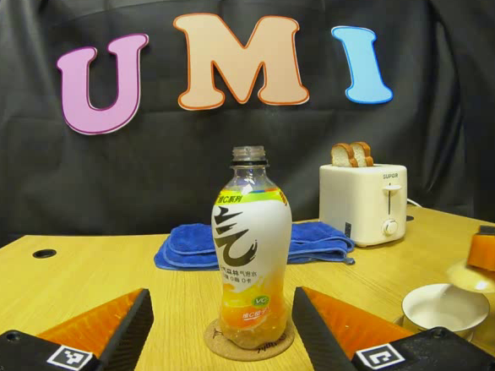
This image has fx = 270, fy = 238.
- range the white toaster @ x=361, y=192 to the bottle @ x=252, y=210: 322 mm
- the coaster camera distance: 200 mm
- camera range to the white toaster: 413 mm
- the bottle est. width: 52 mm
